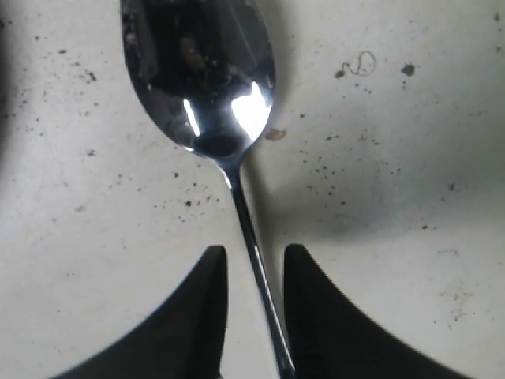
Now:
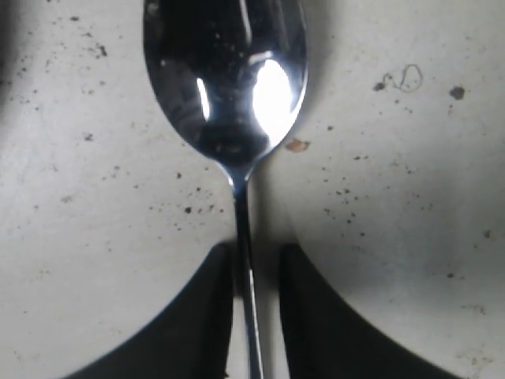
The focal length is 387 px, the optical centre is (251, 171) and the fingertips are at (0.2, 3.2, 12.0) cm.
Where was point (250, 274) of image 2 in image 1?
[256, 249]
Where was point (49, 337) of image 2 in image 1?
[82, 330]
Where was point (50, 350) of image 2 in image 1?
[85, 340]
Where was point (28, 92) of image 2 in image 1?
[31, 121]
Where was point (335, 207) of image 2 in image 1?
[316, 183]
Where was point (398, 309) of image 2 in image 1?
[384, 262]
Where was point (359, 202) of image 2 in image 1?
[336, 176]
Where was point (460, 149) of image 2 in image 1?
[418, 118]
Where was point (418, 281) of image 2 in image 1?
[398, 236]
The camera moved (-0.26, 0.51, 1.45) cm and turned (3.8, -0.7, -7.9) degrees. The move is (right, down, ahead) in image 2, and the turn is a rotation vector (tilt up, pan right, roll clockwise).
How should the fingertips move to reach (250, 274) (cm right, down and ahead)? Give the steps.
Same point in image 1: (256, 249)
Lens distortion: small
With the camera's turn undone = (256, 249) rotated by (-3.8, 0.7, 7.9) degrees = (248, 276)
Disparity in x = 248 - 250 = -2 px, too small to triangulate
Depth ≈ 11.8 cm
Right of the camera = (x - centre x) · depth / focal length = (250 - 251) · 11.8 / 387 = 0.0 cm
Down from the camera = (y - centre y) · depth / focal length = (274 - 171) · 11.8 / 387 = 3.1 cm
Offset = (right, down, depth) - fingertips = (0.0, 3.1, 11.8) - (0.2, 3.2, 12.0) = (-0.2, -0.1, -0.2) cm
Is that point where the fingertips would close? yes
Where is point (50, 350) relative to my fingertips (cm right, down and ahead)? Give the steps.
Same point in image 1: (85, 340)
Lens distortion: small
With the camera's turn undone = (85, 340) rotated by (-3.8, 0.7, 7.9) degrees = (62, 345)
Disparity in x = 62 - 50 = 12 px
Pixels from centre = 62 - 251 = -189 px
Depth = (focal length · move right - pixels from centre · move ahead) / disparity = (387 · (-0.26) - (-189) · 1.45) / 12 = (-100.62 - (-274.05)) / 12 = 173.43 / 12 = 14.5 cm
Right of the camera ≈ -7.4 cm
Down from the camera ≈ 6.5 cm
Offset = (right, down, depth) - fingertips = (-7.4, 6.5, 14.5) - (0.2, 3.2, 12.0) = (-7.6, 3.3, 2.5) cm
Is that point where the fingertips would close? no
